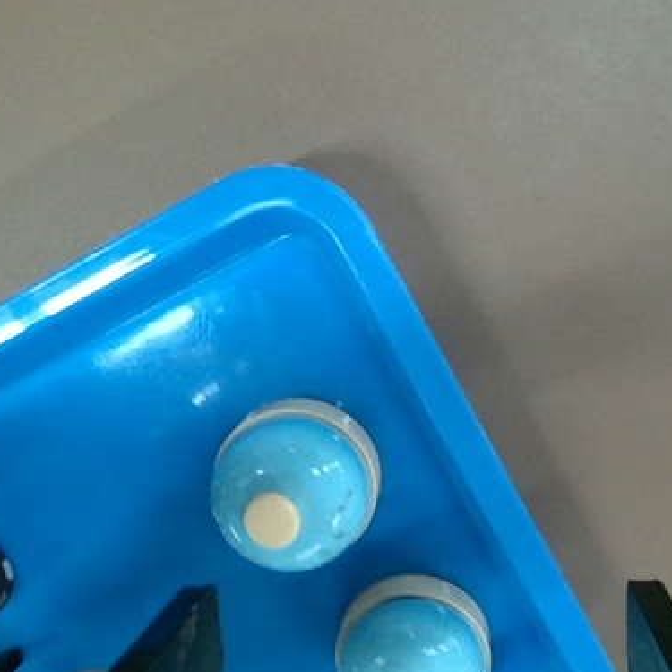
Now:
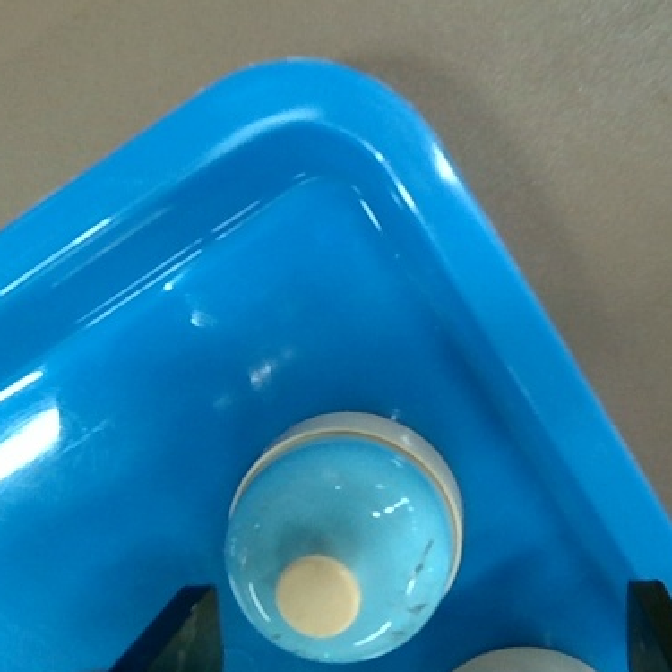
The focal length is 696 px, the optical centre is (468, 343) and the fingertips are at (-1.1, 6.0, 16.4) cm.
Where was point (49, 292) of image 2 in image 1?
[92, 310]
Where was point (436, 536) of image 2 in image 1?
[355, 489]
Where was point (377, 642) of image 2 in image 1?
[311, 558]
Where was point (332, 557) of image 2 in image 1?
[282, 495]
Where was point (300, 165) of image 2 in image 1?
[280, 228]
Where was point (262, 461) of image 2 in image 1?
[239, 429]
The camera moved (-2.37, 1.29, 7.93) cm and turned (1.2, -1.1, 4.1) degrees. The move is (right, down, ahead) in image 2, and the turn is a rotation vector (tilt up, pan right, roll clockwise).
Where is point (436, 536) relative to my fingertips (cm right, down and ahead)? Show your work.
Same point in image 1: (355, 489)
Lens distortion: small
With the camera's turn undone = (355, 489) rotated by (-1.2, 1.1, -4.1) degrees = (379, 511)
Disparity in x = 379 − 436 = -57 px
Pixels from centre = 379 − 468 = -89 px
Depth = (focal length × move right − pixels from centre × move ahead) ÷ disparity = (696 × (-2.37) − (-89) × 7.93) ÷ (-57) = (-1649.52 − (-705.77)) ÷ (-57) = -943.75 ÷ (-57) = 16.6 cm
Right of the camera = (x − centre x) × depth ÷ focal length = (436 − 468) × 16.6 ÷ 696 = -0.8 cm
Down from the camera = (y − centre y) × depth ÷ focal length = (536 − 343) × 16.6 ÷ 696 = 4.6 cm
From the fingertips = (right, down, depth) − fingertips = (-0.8, 4.6, 16.6) − (-1.1, 6.0, 16.4) = (0.3, -1.4, 0.2) cm
Between the fingers? maybe
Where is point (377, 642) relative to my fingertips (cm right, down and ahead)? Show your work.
Same point in image 1: (311, 558)
Lens distortion: small
With the camera's turn undone = (311, 558) rotated by (-1.2, 1.1, -4.1) degrees = (340, 583)
Disparity in y = 583 − 642 = -59 px
Pixels from centre = 583 − 343 = 240 px
Depth = (focal length × move down − pixels from centre × move ahead) ÷ disparity = (696 × 1.29 − 240 × 7.93) ÷ (-59) = (897.84 − 1903.2) ÷ (-59) = -1005.36 ÷ (-59) = 17.0 cm
Right of the camera = (x − centre x) × depth ÷ focal length = (377 − 468) × 17.0 ÷ 696 = -2.2 cm
Down from the camera = (y − centre y) × depth ÷ focal length = (642 − 343) × 17.0 ÷ 696 = 7.3 cm
From the fingertips = (right, down, depth) − fingertips = (-2.2, 7.3, 17.0) − (-1.1, 6.0, 16.4) = (-1.1, 1.3, 0.6) cm
Between the fingers? maybe
